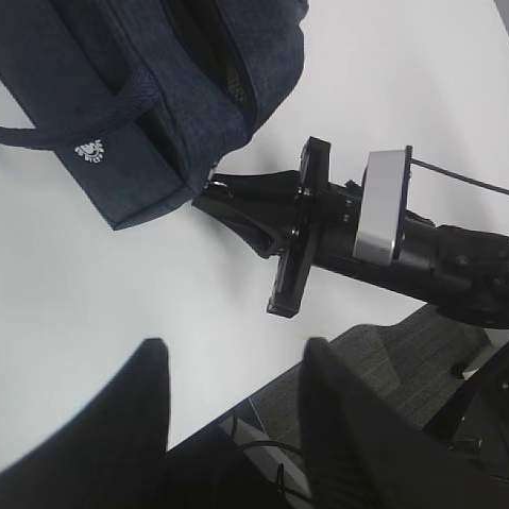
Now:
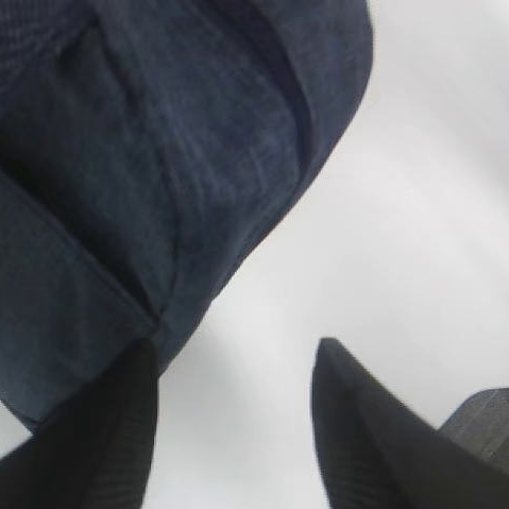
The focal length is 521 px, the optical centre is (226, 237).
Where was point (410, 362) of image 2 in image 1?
[323, 296]
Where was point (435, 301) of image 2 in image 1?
hidden
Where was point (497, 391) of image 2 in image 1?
[372, 323]
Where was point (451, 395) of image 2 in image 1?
[343, 320]
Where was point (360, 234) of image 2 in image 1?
hidden
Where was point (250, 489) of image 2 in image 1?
[215, 350]
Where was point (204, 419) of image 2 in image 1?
[195, 306]
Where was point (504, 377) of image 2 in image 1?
[378, 316]
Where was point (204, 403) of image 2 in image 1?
[197, 296]
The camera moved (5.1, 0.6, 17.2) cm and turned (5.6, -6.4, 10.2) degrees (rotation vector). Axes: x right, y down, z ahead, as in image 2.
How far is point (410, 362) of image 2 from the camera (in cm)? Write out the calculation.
In image 1: (323, 296)
Lens distortion: small
Without the rotation = (323, 296) rotated by (-5.6, 6.4, -10.2) degrees = (400, 326)
Shift in y = 326 − 362 = -36 px
Pixels from centre = 326 − 237 = 89 px
Depth = (focal length × move down − pixels from centre × move ahead) / shift = (521 × 0.6 − 89 × 17.2) / (-36) = (312.6 − 1530.8) / (-36) = -1218.2 / (-36) = 33.8 cm
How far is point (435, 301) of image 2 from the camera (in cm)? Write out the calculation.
In image 1: hidden, so can't triangulate
Depth ≈ 36.1 cm
